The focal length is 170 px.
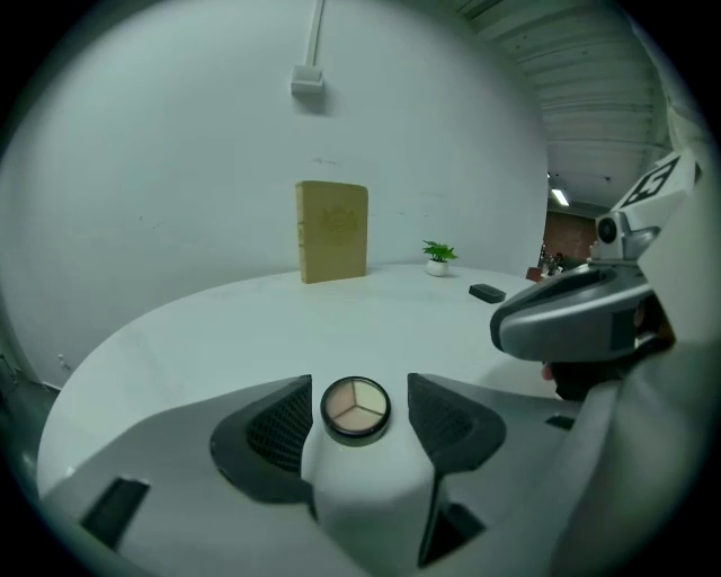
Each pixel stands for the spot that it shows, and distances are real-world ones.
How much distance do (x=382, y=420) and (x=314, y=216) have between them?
1.181 feet

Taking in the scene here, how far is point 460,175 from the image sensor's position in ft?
1.863

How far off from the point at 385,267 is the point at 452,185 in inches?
18.21

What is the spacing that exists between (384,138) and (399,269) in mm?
439

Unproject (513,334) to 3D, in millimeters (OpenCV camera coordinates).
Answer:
(77, 21, 66)

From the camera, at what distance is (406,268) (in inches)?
21.29

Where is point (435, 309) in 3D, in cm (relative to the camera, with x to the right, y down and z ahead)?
(13.6, 3.1, 28.2)

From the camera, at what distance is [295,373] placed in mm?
153

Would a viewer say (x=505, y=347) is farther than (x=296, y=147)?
No

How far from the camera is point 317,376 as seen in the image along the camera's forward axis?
0.150 meters

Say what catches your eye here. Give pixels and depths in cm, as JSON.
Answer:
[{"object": "compact", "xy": [357, 407], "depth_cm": 8.8}]

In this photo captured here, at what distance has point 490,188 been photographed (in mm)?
648

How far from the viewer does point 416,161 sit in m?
0.495

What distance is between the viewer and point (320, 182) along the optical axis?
314 millimetres

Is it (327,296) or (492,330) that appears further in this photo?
(327,296)

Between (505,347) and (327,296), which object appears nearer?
(505,347)

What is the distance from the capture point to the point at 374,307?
0.944 ft

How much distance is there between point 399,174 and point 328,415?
64.1 cm
